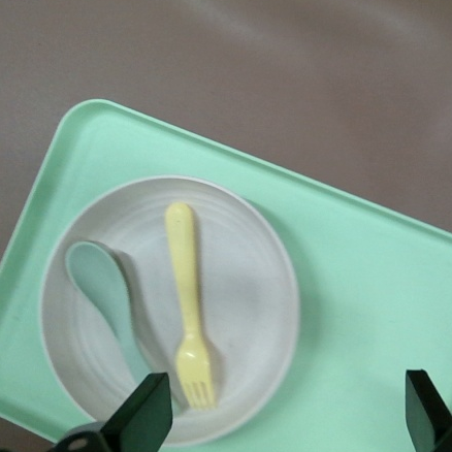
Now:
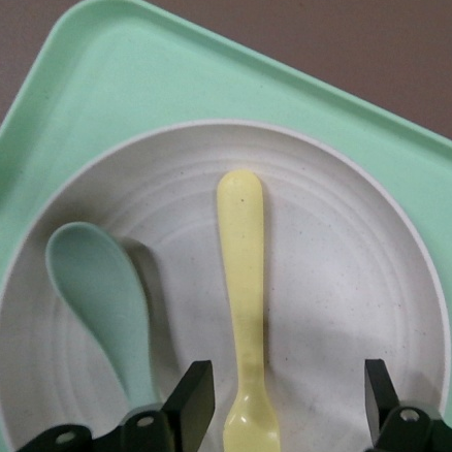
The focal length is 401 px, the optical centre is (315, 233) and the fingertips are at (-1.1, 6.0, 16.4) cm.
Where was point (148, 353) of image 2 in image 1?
[130, 318]
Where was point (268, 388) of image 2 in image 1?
[202, 335]
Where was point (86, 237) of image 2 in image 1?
[89, 250]
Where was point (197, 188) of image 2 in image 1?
[154, 215]
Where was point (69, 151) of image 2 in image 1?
[75, 197]
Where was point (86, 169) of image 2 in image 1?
[85, 210]
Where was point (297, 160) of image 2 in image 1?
[210, 195]
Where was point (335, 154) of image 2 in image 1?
[229, 192]
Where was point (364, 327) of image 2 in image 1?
[258, 293]
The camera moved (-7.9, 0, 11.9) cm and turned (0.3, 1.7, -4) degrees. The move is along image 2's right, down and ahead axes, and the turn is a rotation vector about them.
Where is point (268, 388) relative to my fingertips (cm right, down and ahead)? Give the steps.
In image 1: (202, 335)
Lens distortion: small
Corrected for the turn = (202, 335) rotated by (-0.3, -1.7, 4) degrees = (182, 330)
Disparity in x = 182 - 268 = -86 px
Pixels from centre = 182 - 315 = -133 px
Depth = (focal length × move right - pixels from centre × move ahead) / disparity = (401 × (-7.9) - (-133) × 11.9) / (-86) = (-3167.9 - (-1582.7)) / (-86) = -1585.2 / (-86) = 18.4 cm
Right of the camera = (x - centre x) × depth / focal length = (268 - 315) × 18.4 / 401 = -2.2 cm
Down from the camera = (y - centre y) × depth / focal length = (388 - 233) × 18.4 / 401 = 7.1 cm
From the fingertips = (right, down, depth) - fingertips = (-2.2, 7.1, 18.4) - (-1.1, 6.0, 16.4) = (-1.1, 1.1, 2.0) cm
Between the fingers? no
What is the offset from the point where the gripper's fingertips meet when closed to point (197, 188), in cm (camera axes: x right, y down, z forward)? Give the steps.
In image 1: (154, 215)
Lens distortion: small
Corrected for the turn = (154, 215) rotated by (-0.3, -1.7, 4) degrees = (142, 205)
Disparity in x = 142 - 197 = -55 px
Pixels from centre = 142 - 315 = -173 px
Depth = (focal length × move right - pixels from centre × move ahead) / disparity = (401 × (-7.9) - (-173) × 11.9) / (-55) = (-3167.9 - (-2058.7)) / (-55) = -1109.2 / (-55) = 20.2 cm
Right of the camera = (x - centre x) × depth / focal length = (197 - 315) × 20.2 / 401 = -5.9 cm
Down from the camera = (y - centre y) × depth / focal length = (188 - 233) × 20.2 / 401 = -2.3 cm
From the fingertips = (right, down, depth) - fingertips = (-5.9, -2.3, 20.2) - (-1.1, 6.0, 16.4) = (-4.8, -8.3, 3.8) cm
Between the fingers? no
